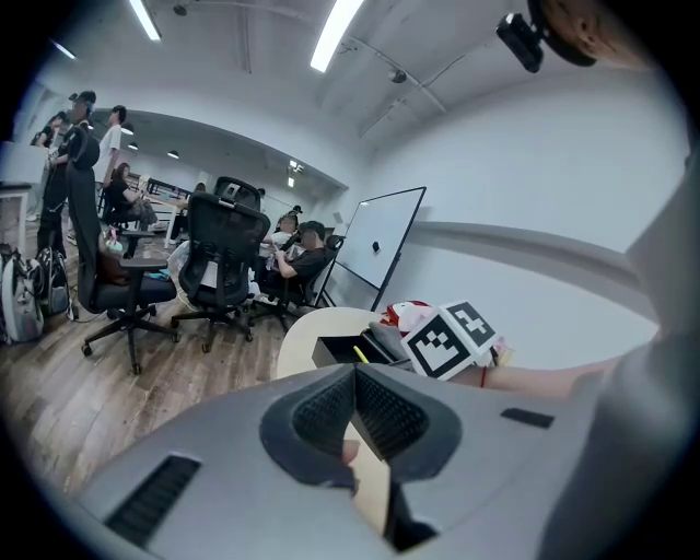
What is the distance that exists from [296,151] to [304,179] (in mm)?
2230

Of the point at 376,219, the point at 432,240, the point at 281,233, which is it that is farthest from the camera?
the point at 281,233

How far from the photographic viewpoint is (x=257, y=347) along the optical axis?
1.197 metres

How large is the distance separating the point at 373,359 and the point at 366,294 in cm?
146.6

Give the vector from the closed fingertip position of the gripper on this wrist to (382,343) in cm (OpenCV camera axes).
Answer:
(6.5, 9.8, 26.0)

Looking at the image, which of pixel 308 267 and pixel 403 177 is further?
pixel 403 177

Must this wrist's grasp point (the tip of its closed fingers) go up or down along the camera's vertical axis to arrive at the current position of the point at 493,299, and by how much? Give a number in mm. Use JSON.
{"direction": "down", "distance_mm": 55}

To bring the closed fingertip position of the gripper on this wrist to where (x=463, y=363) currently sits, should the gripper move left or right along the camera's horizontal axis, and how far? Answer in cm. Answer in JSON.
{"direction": "right", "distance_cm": 9.5}

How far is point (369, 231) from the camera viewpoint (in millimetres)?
1648

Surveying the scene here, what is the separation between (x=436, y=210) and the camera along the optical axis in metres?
1.133

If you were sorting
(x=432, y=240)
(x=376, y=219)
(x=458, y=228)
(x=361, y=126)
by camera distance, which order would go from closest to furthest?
(x=458, y=228) → (x=432, y=240) → (x=376, y=219) → (x=361, y=126)

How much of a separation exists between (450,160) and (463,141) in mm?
219

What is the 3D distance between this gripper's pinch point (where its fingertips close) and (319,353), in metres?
0.235

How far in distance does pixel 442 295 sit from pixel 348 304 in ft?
4.131

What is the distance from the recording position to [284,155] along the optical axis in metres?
2.281

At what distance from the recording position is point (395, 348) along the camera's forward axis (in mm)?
345

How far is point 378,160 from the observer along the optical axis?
2.399 metres

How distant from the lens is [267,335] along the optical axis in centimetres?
140.6

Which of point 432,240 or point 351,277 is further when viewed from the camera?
point 351,277

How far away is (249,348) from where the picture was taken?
45.20 inches

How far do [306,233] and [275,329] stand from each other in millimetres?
1007

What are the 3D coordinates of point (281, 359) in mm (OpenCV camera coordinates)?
(-139, 160, 299)

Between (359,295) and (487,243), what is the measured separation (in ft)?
4.600

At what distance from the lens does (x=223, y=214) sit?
759 millimetres

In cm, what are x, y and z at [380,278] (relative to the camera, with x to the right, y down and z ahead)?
(22.6, -1.1, 127.5)

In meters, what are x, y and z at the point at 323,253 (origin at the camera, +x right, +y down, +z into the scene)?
(-0.254, -0.243, 1.482)
